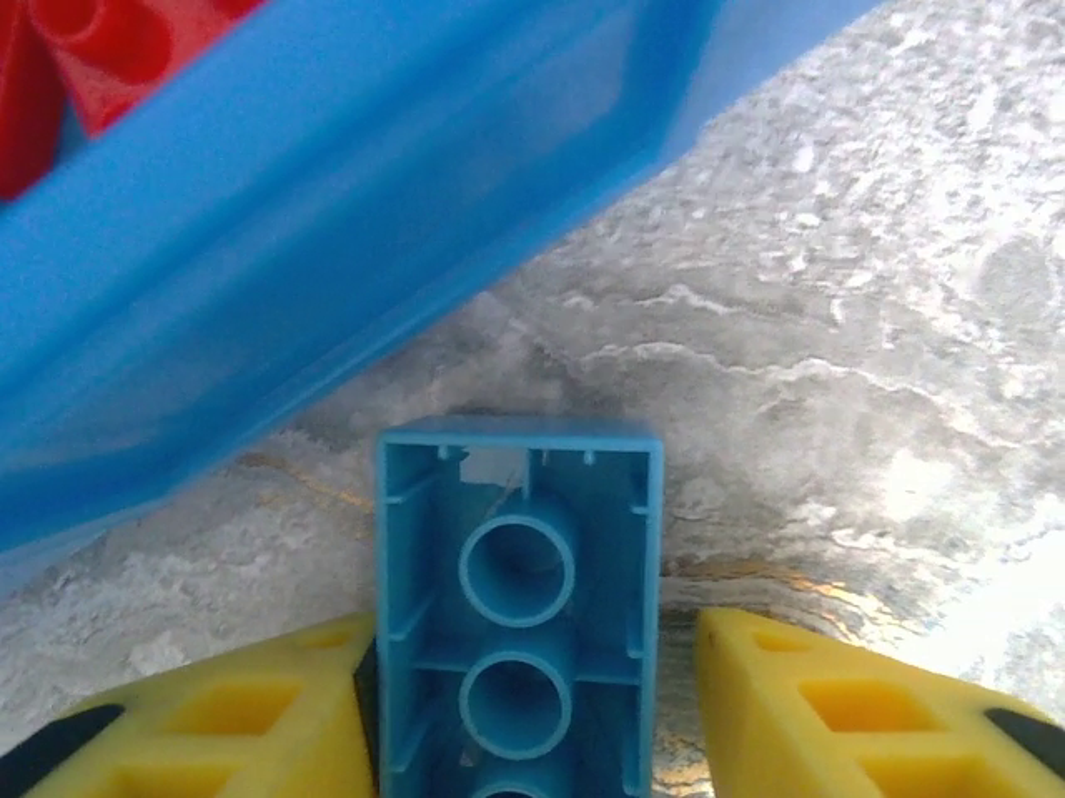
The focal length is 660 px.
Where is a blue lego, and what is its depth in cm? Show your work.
Position in the image: (493, 677)
Edge pixels: (378, 607), (656, 607)
Span in the image = 656 - 378 = 278 px
Real span ~ 3.2 cm
Depth = focal length * real span / span in the image = 660 * 3.2 / 278 = 7.6 cm
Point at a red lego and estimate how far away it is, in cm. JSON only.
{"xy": [30, 90], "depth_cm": 9.0}
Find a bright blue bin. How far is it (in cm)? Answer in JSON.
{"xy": [360, 158], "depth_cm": 4.0}
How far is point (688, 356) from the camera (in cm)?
9.1
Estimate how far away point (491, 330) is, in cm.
9.4
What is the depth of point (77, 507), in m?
0.06
